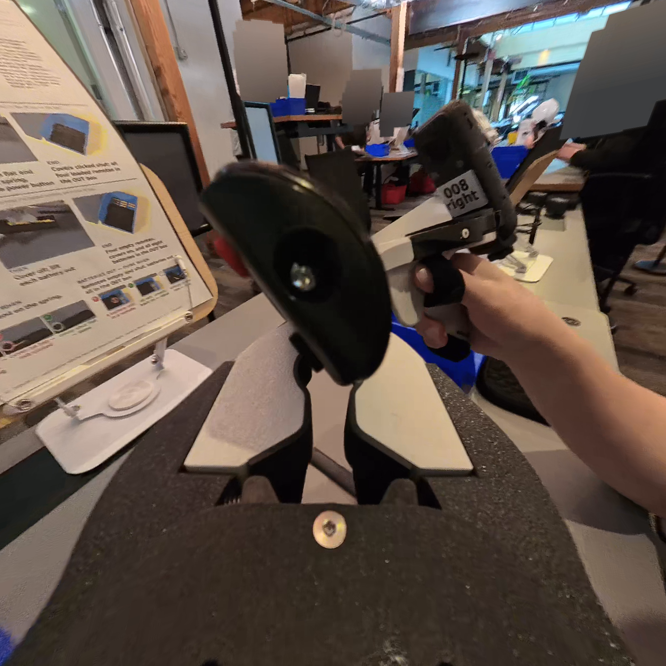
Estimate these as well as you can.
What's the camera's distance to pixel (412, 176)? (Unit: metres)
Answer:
approx. 4.970 metres
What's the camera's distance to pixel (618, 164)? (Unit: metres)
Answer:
approx. 1.404 metres
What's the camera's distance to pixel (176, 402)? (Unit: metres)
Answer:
approx. 0.459 metres
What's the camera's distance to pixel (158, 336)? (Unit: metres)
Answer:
approx. 0.380 metres
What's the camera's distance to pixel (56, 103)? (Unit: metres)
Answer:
approx. 0.336 metres
